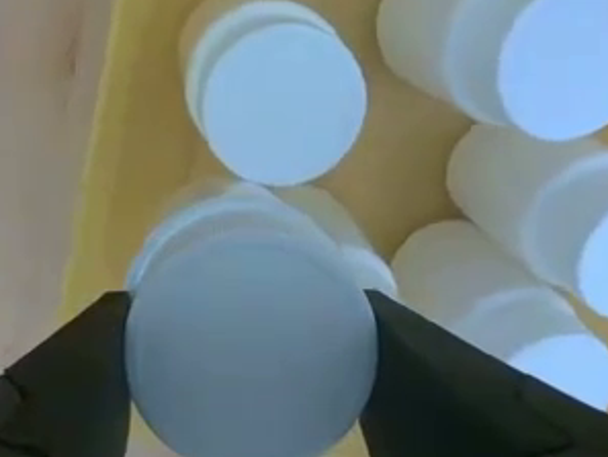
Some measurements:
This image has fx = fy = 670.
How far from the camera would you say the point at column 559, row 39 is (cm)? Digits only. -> 15.1
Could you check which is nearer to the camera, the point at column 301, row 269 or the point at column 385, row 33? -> point at column 301, row 269
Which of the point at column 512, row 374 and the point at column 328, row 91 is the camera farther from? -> point at column 328, row 91
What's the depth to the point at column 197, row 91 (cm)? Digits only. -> 14.6
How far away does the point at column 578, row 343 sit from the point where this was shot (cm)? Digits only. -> 18.7
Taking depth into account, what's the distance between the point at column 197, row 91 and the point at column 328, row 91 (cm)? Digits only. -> 2.9
